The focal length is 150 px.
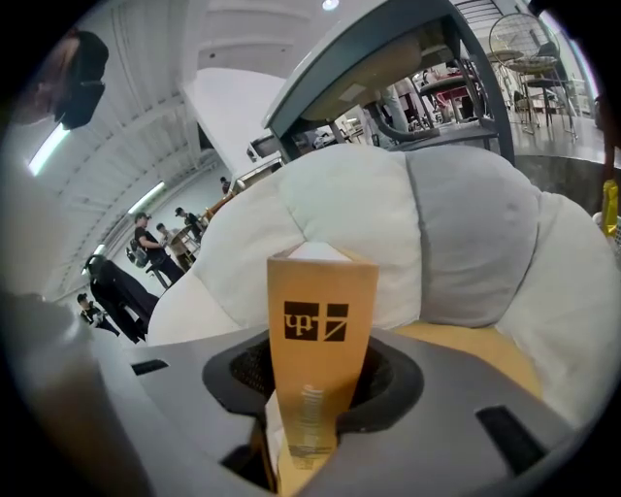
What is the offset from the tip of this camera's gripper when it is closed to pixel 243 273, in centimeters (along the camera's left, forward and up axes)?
(10.8, 11.9, 1.3)

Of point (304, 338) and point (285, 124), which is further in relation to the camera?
point (285, 124)

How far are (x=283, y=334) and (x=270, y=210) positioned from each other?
0.228 m

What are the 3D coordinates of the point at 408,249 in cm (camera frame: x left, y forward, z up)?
(-14.3, 19.7, -0.1)

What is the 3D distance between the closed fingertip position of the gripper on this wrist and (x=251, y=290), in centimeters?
14.8

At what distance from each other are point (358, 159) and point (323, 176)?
67mm

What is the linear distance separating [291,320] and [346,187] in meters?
0.210

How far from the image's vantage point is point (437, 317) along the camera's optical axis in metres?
0.188

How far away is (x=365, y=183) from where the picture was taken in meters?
0.210

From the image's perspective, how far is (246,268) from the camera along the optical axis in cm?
22.6

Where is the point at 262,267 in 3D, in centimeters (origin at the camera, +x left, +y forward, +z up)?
(8.1, 22.4, -2.9)

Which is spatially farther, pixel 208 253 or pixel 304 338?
pixel 208 253

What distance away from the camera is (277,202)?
255mm

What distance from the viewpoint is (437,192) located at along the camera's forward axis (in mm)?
173

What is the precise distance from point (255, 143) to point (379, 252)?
7.919 ft

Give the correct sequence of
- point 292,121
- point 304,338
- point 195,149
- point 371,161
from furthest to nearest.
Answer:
point 195,149, point 292,121, point 371,161, point 304,338

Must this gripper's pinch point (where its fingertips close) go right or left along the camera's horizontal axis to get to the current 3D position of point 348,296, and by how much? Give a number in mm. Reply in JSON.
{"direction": "right", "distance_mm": 21}

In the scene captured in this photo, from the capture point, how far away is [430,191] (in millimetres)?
181

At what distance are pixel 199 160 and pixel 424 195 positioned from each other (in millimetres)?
5051

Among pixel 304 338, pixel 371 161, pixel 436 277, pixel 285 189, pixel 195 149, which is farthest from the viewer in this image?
pixel 195 149

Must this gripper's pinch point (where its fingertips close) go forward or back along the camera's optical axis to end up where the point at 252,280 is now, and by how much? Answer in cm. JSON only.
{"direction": "forward", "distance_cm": 11.6}

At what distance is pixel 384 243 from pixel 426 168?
14.7 centimetres

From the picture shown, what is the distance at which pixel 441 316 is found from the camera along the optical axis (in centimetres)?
18.1

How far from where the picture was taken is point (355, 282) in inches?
2.20

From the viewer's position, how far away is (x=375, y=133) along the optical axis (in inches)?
44.69

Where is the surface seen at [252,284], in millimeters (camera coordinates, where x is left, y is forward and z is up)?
(97, 222, -57)

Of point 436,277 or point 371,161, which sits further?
point 371,161
